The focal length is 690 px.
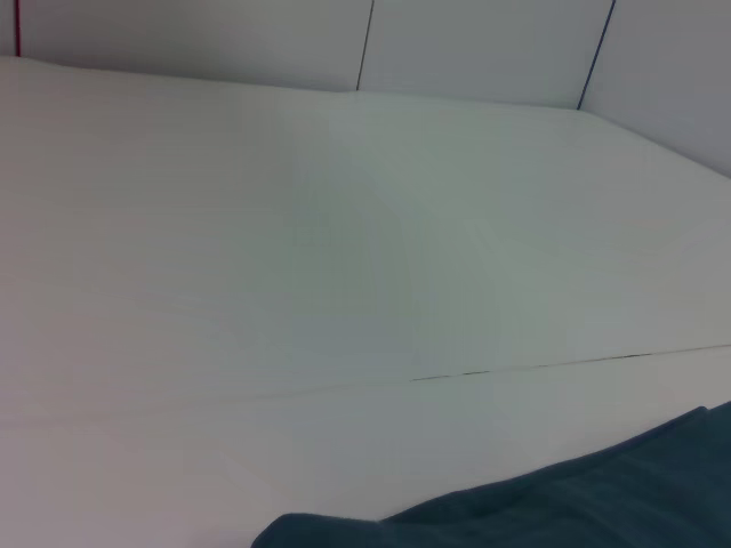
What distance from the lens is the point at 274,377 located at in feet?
1.11

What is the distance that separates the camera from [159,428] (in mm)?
291

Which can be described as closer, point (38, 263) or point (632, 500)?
point (632, 500)

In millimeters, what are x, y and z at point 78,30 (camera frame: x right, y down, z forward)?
(-301, -268, 756)

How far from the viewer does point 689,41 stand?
0.93 metres

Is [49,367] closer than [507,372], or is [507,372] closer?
[49,367]

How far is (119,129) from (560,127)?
59.8 centimetres

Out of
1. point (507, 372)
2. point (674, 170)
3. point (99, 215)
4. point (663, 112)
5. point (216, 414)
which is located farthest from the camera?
point (663, 112)

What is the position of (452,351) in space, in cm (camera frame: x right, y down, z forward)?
(5.3, 4.0, 38.9)

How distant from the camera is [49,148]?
1.776ft

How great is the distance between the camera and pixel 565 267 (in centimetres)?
52.6

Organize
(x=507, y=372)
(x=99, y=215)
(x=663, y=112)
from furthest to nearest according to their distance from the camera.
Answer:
(x=663, y=112) > (x=99, y=215) > (x=507, y=372)

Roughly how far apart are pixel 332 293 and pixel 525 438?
147mm

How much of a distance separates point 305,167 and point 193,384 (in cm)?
33.1

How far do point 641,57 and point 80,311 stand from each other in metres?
0.90

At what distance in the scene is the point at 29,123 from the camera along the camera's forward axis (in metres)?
0.58

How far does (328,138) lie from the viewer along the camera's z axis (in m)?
0.71

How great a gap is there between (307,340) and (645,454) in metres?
0.18

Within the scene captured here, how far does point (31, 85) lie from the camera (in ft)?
2.23

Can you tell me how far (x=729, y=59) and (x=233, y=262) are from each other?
74.9 centimetres

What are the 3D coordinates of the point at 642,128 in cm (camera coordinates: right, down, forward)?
(40.5, -21.5, 100.0)

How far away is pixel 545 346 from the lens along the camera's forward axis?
0.41 metres

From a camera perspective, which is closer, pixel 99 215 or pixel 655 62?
pixel 99 215
